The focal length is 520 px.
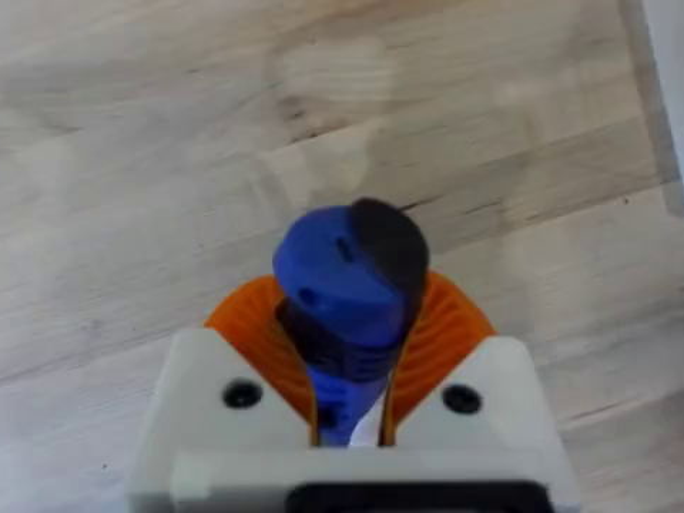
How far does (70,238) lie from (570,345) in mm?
337

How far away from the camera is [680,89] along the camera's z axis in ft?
1.00

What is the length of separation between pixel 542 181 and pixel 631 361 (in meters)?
0.14

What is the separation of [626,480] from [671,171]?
0.22 metres

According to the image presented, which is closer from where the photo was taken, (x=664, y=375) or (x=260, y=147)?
(x=260, y=147)

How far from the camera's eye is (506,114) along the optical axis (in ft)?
1.05

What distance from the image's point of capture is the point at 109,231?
0.33m

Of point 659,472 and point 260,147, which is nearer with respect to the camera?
point 260,147

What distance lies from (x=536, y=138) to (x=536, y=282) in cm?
9.3

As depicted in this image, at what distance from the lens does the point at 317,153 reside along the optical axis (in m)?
0.32

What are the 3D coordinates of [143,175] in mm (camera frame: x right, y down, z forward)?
(-124, -50, 322)

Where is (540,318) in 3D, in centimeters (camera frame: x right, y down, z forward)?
(13.3, 4.1, 35.1)

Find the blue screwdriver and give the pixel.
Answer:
(351, 278)

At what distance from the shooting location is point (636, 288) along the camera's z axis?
349 millimetres

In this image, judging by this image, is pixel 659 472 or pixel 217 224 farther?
pixel 659 472

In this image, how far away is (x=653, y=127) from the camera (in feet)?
1.07

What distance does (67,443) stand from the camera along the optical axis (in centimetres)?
36.1

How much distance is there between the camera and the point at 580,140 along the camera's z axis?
1.067 ft
